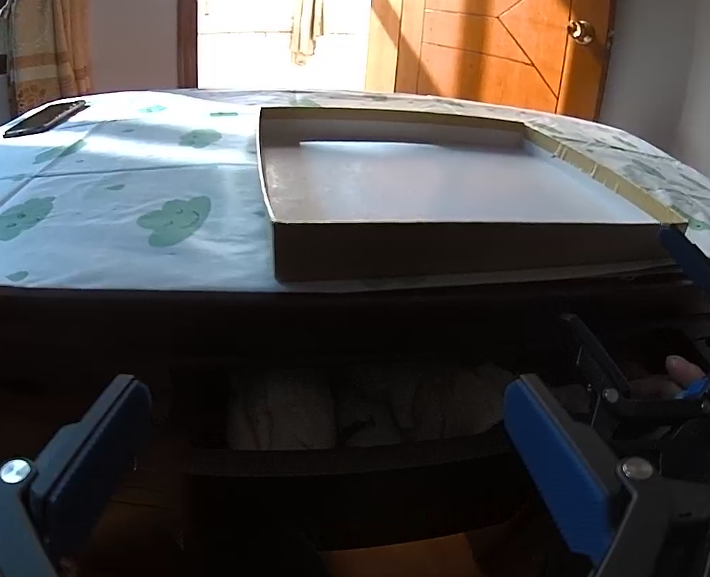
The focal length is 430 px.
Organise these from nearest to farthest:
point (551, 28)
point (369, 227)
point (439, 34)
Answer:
point (369, 227) → point (551, 28) → point (439, 34)

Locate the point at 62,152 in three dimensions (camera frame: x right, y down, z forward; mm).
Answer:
(-255, -116, 296)

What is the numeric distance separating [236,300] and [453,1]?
46.59 inches

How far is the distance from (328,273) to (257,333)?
0.128 feet

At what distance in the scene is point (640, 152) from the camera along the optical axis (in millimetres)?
525

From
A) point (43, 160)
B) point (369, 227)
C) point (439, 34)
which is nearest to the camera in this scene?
point (369, 227)

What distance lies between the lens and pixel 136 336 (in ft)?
0.543

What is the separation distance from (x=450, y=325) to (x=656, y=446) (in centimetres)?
11.1

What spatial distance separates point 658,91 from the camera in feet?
2.334

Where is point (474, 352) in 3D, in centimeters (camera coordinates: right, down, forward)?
(5.9, 3.2, 20.3)

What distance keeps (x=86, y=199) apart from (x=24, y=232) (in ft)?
0.163

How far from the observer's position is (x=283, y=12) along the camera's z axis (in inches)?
85.03

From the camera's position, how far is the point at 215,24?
2.014 metres

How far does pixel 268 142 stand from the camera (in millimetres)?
332

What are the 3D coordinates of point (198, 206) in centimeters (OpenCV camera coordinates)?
(-8.9, -4.6, 22.8)

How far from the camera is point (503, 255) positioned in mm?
189

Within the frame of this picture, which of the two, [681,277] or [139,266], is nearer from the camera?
[139,266]

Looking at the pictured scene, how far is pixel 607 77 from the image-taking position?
0.783m

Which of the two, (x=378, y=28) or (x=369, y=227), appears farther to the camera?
(x=378, y=28)

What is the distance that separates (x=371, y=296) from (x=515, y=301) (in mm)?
70

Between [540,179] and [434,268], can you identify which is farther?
[540,179]

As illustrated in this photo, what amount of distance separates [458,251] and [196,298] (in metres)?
0.113

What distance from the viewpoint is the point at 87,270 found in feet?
0.544
